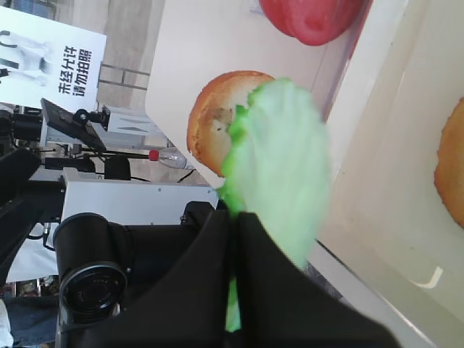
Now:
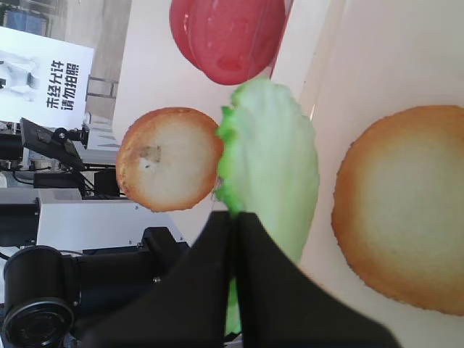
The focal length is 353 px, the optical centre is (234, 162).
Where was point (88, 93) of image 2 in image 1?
[100, 80]
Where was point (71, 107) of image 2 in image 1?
[82, 93]
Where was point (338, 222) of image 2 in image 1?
[443, 181]
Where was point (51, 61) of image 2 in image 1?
[63, 47]
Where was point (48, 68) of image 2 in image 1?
[61, 53]
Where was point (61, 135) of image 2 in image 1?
[83, 116]
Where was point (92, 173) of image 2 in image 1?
[102, 159]
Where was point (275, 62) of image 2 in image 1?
[363, 23]
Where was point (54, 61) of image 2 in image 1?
[66, 47]
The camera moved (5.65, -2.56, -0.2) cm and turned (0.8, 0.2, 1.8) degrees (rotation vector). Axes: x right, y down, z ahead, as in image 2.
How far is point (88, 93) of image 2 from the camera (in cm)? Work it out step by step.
Same point in image 1: (100, 80)
Lens distortion: small
Without the rotation = (100, 80) rotated by (-0.8, -0.2, -1.8) degrees = (97, 89)
Shift in x = 97 - 88 = 9 px, too small to triangulate
Depth ≈ 255.4 cm
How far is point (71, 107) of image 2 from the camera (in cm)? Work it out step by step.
Same point in image 1: (82, 93)
Lens distortion: small
Without the rotation = (82, 93) rotated by (-0.8, -0.2, -1.8) degrees = (79, 103)
Shift in x = 79 - 71 = 8 px, too small to triangulate
Depth ≈ 244.8 cm
